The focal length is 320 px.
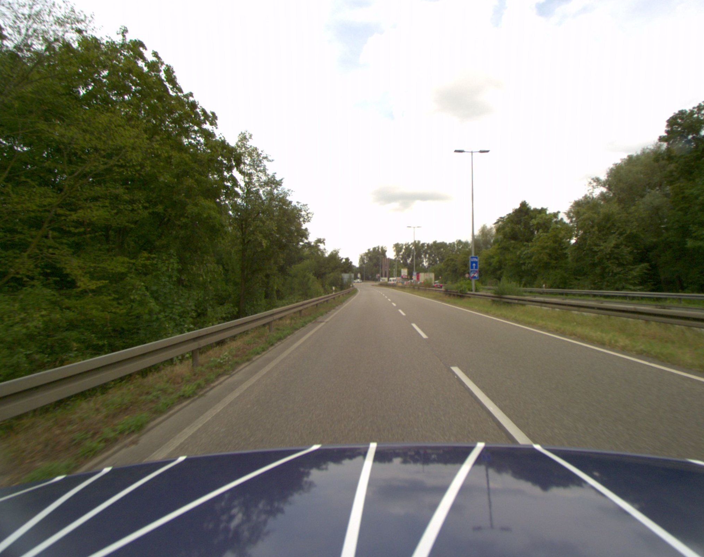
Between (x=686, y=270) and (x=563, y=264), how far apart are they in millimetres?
12087

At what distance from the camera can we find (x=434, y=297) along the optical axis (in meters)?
26.8

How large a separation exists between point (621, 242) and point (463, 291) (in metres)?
18.3

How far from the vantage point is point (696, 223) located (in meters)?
23.8

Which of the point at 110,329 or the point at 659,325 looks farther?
the point at 110,329

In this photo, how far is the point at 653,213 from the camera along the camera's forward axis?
29.1m

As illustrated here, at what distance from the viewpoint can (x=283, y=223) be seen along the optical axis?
55.0 ft

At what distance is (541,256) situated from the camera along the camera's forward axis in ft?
131

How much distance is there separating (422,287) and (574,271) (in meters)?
18.8

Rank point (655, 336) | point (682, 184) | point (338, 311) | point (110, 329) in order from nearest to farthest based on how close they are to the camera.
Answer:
1. point (655, 336)
2. point (110, 329)
3. point (338, 311)
4. point (682, 184)

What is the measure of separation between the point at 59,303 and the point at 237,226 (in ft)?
31.6

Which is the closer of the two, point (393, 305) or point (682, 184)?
point (393, 305)

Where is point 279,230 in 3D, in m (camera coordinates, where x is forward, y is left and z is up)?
(17.82, 3.89, 2.63)

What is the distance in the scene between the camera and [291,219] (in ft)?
58.9

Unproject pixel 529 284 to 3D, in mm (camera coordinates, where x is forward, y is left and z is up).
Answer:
(45972, -26846, -846)

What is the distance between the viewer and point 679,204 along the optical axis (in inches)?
1145

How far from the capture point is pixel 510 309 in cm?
1351

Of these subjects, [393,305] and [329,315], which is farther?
[393,305]

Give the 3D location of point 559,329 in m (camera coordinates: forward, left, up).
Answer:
(8.45, -5.81, -1.41)

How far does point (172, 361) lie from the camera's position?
4.88 meters

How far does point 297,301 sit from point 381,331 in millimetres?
16344

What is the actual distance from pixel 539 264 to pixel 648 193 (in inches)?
542

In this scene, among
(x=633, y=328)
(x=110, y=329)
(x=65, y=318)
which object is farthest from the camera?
(x=110, y=329)
